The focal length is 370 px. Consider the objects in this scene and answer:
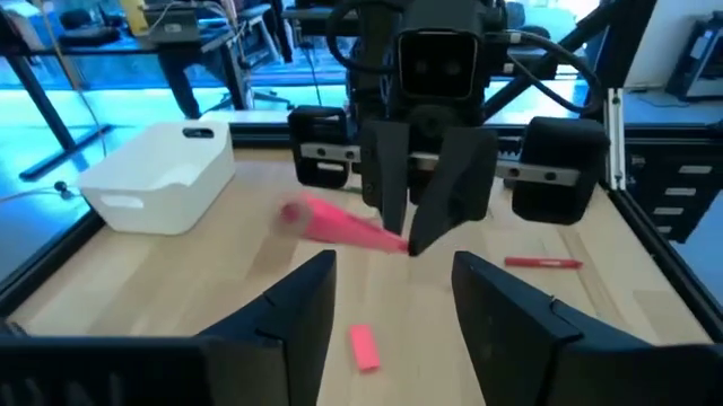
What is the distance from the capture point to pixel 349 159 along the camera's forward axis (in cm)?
24.3

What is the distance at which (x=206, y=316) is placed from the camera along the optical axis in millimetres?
386

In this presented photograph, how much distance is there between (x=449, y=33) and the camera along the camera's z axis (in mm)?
196

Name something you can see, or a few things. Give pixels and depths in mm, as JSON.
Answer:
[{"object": "pink eraser", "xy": [362, 345], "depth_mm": 343}]

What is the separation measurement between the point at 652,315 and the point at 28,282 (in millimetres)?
678

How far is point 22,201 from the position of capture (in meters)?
2.115

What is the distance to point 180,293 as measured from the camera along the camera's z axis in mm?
412

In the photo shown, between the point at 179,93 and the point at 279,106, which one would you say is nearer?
the point at 179,93

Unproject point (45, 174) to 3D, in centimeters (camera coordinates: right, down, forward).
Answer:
(-207.7, -21.4, 235.3)

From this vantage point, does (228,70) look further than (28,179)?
No

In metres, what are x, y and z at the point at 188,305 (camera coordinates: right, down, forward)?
(-0.193, 0.107, 0.398)

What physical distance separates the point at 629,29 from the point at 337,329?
55.5cm

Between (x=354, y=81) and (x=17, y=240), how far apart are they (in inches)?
85.04

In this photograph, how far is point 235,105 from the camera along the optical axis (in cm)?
222.9

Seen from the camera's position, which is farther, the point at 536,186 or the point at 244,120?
the point at 244,120

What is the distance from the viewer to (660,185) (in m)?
0.625

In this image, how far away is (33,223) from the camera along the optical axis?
6.346ft

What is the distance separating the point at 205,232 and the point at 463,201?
1.306ft
